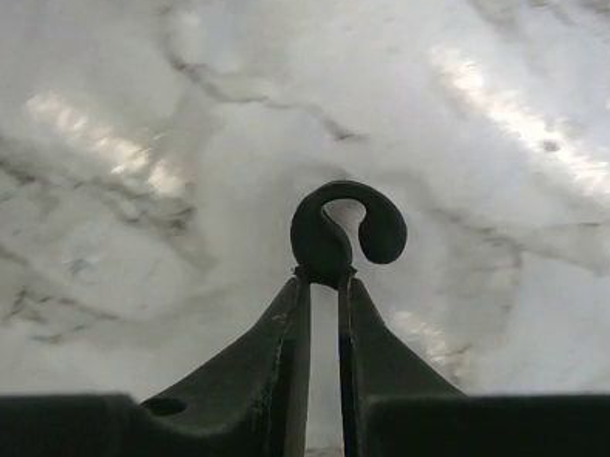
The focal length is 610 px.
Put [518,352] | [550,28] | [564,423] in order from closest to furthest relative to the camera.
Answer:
[564,423] → [550,28] → [518,352]

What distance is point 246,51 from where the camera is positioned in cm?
15.1

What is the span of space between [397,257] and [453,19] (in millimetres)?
62

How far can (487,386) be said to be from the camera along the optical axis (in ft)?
0.57

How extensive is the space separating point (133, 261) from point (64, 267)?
0.02m

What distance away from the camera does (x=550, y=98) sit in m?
0.15

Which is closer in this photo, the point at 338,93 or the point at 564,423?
the point at 564,423

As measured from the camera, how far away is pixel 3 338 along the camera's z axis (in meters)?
0.17

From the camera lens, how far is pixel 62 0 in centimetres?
14.9

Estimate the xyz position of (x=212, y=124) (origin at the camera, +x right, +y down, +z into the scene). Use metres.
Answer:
(-0.023, -0.027, 0.156)

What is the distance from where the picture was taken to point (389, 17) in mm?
149

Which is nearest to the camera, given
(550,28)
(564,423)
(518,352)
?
(564,423)

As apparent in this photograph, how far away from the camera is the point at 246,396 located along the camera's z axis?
0.08 meters

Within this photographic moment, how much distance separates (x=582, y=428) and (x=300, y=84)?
0.13 m

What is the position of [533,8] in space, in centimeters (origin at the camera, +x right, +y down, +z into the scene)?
(5.8, -5.6, 14.7)

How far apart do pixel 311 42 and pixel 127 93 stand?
0.05m

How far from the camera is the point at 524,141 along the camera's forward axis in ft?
0.51

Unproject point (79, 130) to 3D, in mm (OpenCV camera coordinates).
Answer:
(-57, -25, 157)

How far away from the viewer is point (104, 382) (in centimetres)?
17.5

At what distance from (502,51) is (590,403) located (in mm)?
134

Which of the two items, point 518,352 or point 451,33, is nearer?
point 451,33
